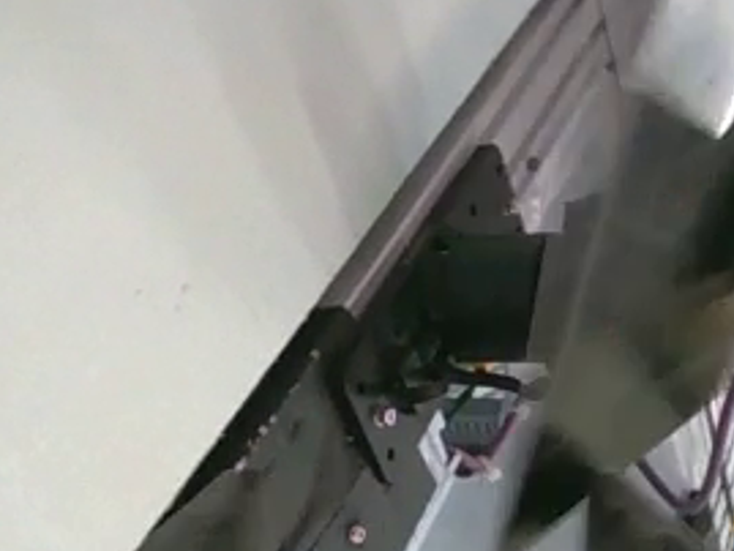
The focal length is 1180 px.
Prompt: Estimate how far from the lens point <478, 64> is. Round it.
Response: Looks like 26 in.

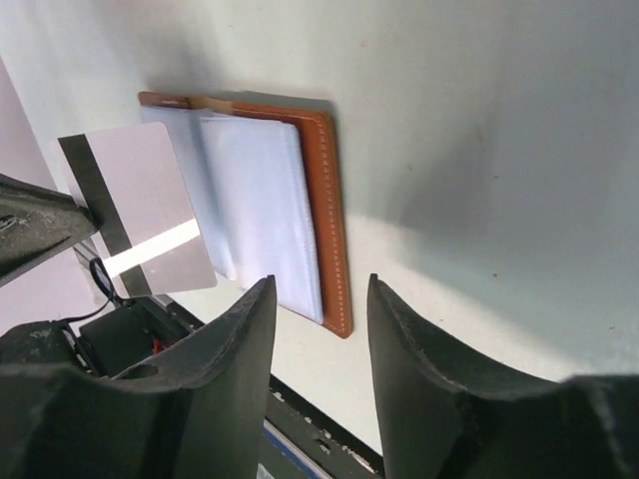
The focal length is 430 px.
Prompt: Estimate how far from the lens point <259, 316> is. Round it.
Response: Looks like 4 in.

